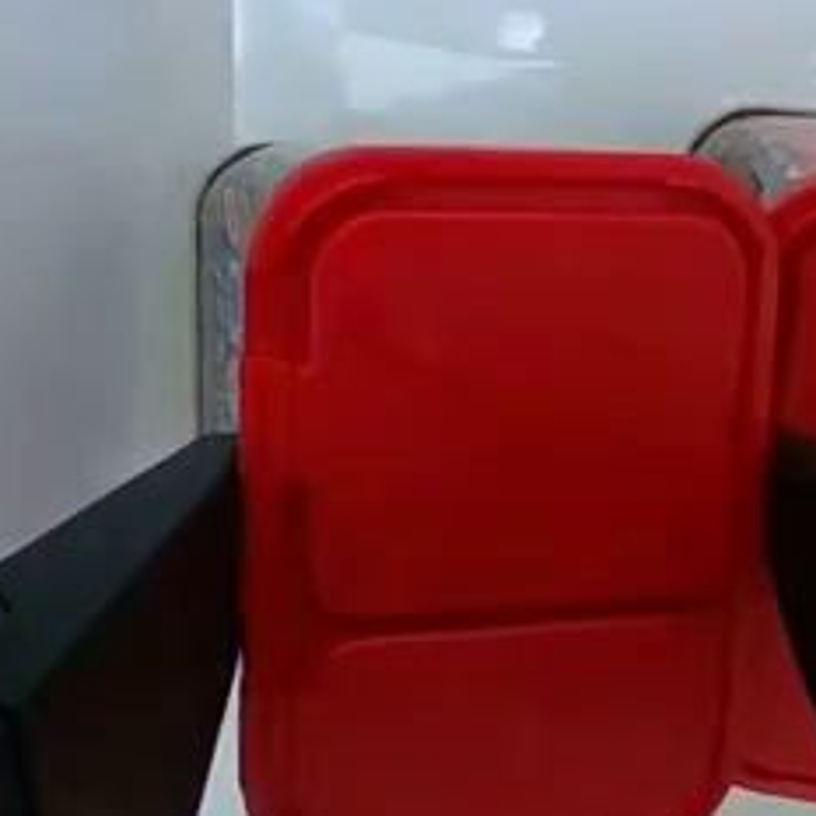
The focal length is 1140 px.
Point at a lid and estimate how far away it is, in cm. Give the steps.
Pixel: (506, 295)
Edge pixels: (246, 520), (754, 520)
Size in the image = 754 - 246 = 508 px
True size: about 4.5 cm
Depth = focal length * true size / size in the image = 1140 * 4.5 / 508 = 10.1 cm
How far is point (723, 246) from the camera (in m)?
0.10
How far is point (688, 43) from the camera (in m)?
0.18
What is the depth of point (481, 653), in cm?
10.1
